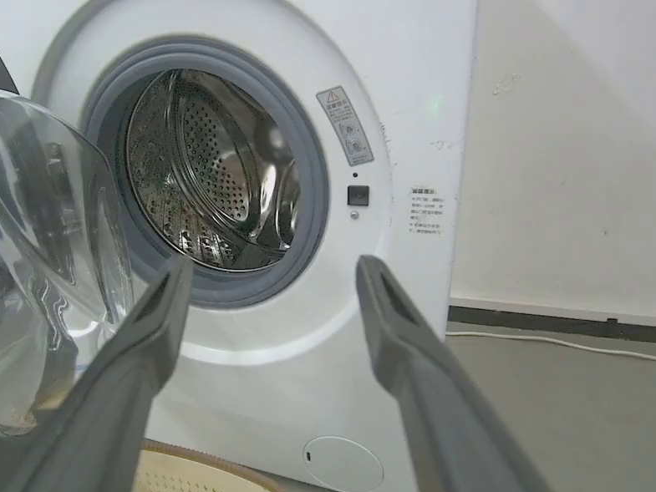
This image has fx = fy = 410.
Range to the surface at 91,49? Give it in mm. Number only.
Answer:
441
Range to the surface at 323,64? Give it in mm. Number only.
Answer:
398
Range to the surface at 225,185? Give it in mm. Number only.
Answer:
870
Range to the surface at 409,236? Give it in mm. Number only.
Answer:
430
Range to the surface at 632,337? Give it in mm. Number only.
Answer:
979
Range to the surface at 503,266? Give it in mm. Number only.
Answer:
984
